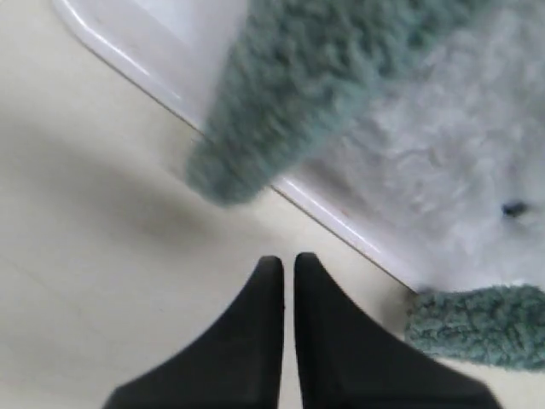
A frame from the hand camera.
Say the depth of the spot at (368, 219). In centimetres, please. Say it as you would aloud.
eighteen centimetres

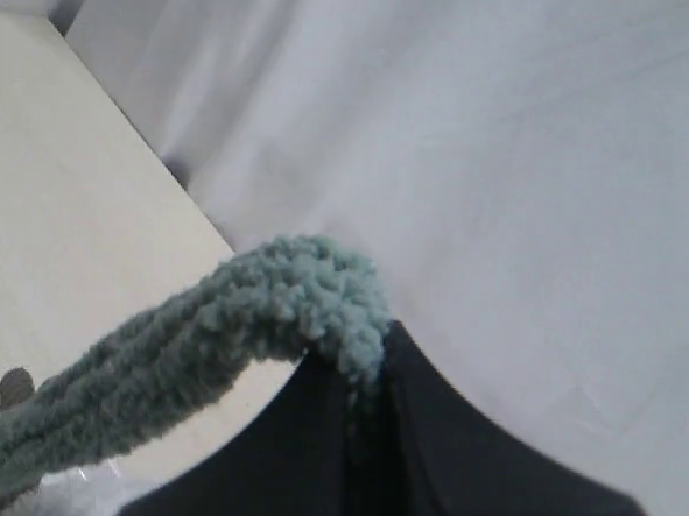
Say the depth of the spot at (414, 76). In centimetres, please. Say it as you would aloud.
forty-nine centimetres

